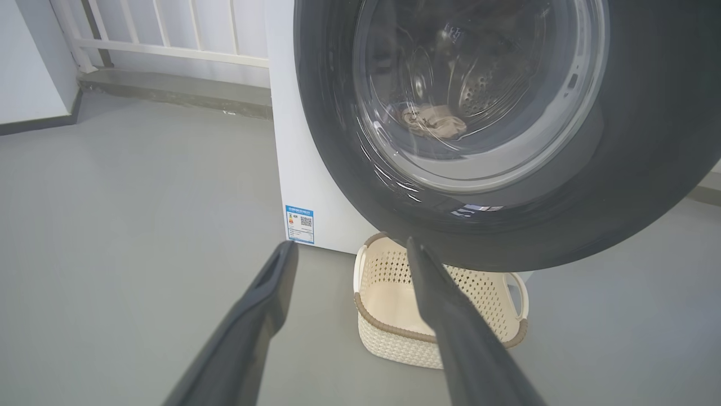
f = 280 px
Prompt: What is the distance between the camera and the spot at pixel (536, 316)? A rough figure will do.
Response: Around 24 inches.

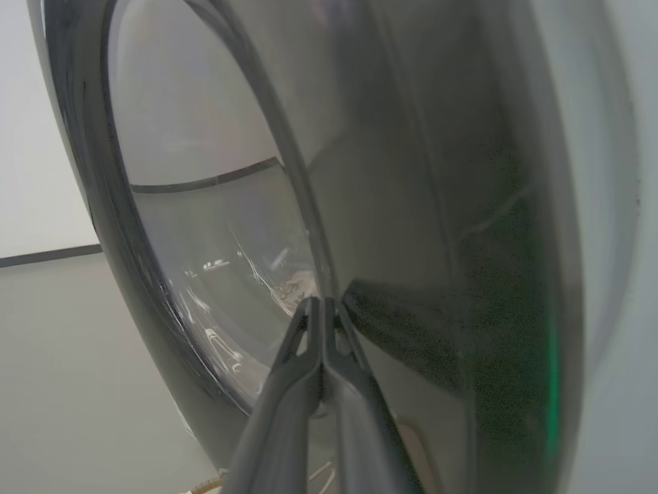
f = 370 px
Prompt: What is the distance between the camera and the spot at pixel (606, 473)? A rough figure will do.
Response: Around 6 inches.

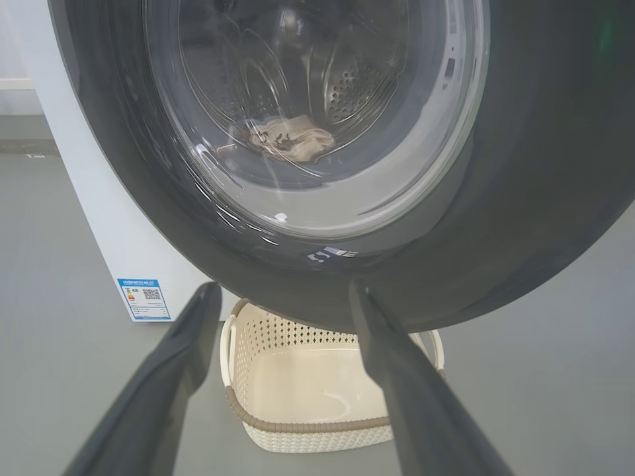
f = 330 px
Prompt: What is the distance between the camera and the spot at pixel (545, 356)? A rough figure will do.
Response: Around 25 inches.

